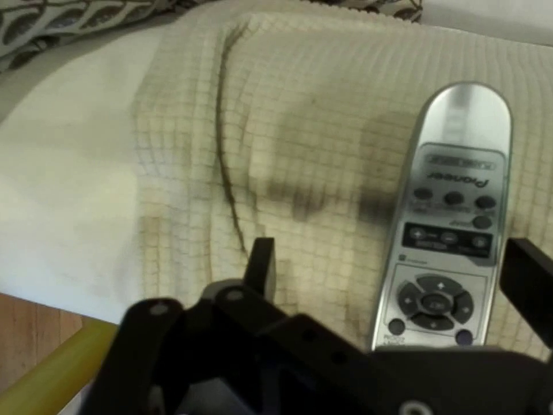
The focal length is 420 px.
more distant: point column 130, row 107 or point column 94, row 313 = Point column 94, row 313.
est. distance the grey remote control @ column 447, row 253 to point column 228, row 267 = 9.7 centimetres.
point column 292, row 243 depth from viewpoint = 19.6 centimetres.
the grey remote control @ column 447, row 253 z distance from camera = 16.6 centimetres.
farther from lens, point column 511, row 61 or point column 228, row 267 = Point column 511, row 61.
point column 275, row 194 range from camera = 19.7 centimetres.
